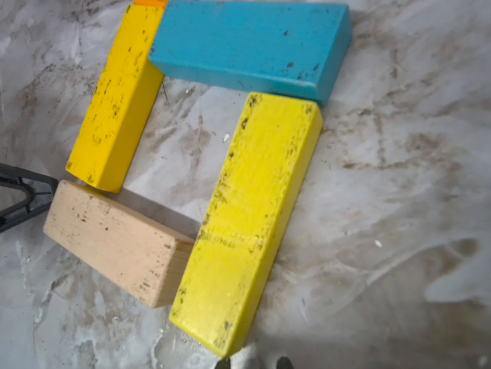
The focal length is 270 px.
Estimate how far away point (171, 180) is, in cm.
13.3
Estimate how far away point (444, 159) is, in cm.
8.6
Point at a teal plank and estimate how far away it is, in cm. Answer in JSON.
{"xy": [249, 45], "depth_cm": 10.6}
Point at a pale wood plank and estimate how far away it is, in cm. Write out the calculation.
Position in the image: (116, 240)
Edges: (100, 273), (132, 209)
Size in the image = √((132 - 100)² + (273 - 209)²) = 72 px
True size ≈ 3.1 cm
Depth = focal length · true size / size in the image = 270 · 3.1 / 72 = 11.6 cm
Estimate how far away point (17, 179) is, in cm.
14.7
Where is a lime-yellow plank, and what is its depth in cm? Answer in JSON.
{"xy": [249, 219], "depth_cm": 9.6}
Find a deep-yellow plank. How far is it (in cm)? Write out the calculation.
Position in the image: (114, 99)
Edges: (97, 85), (151, 106)
Size in the image = √((151 - 97)² + (106 - 85)²) = 58 px
True size ≈ 3.1 cm
Depth = focal length · true size / size in the image = 270 · 3.1 / 58 = 14.4 cm
